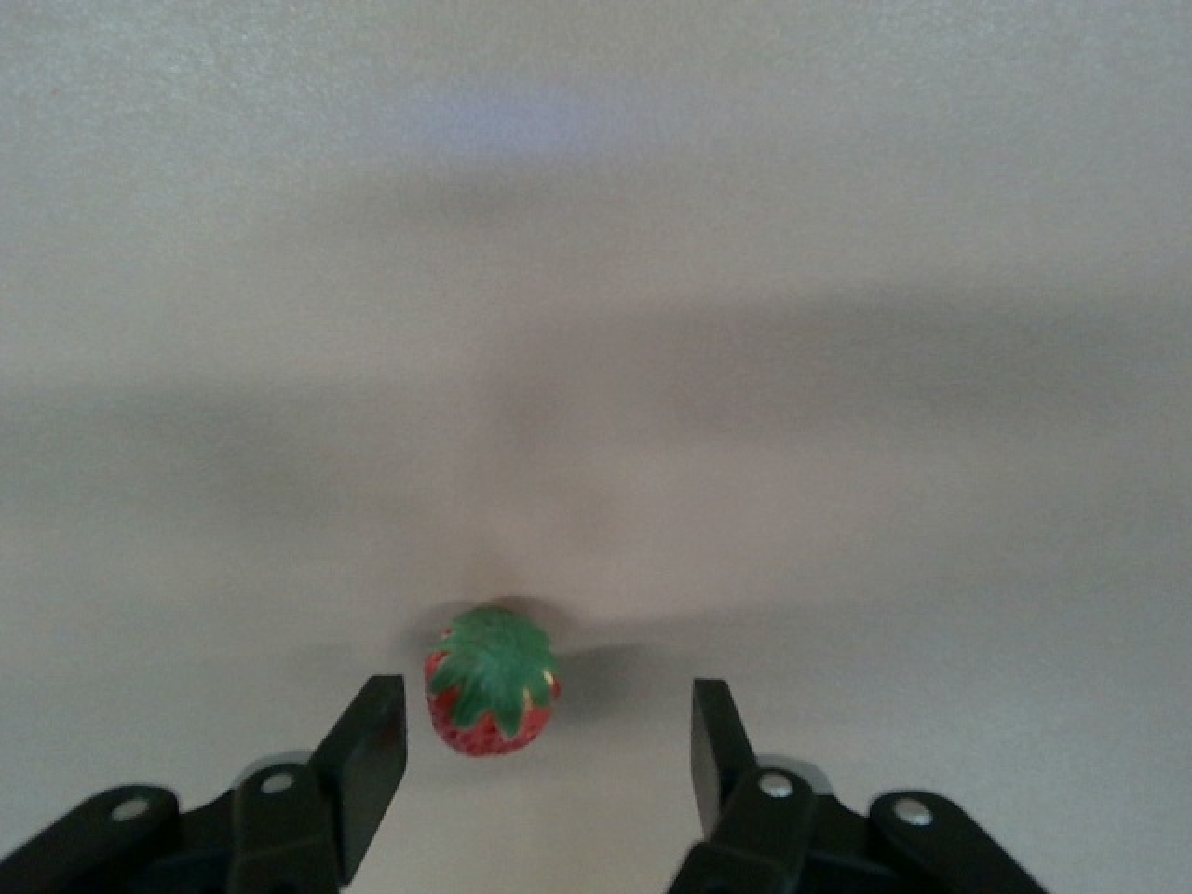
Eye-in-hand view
Hey, how wide's the strawberry at (490, 669)? A rough figure will do.
about 1 inch

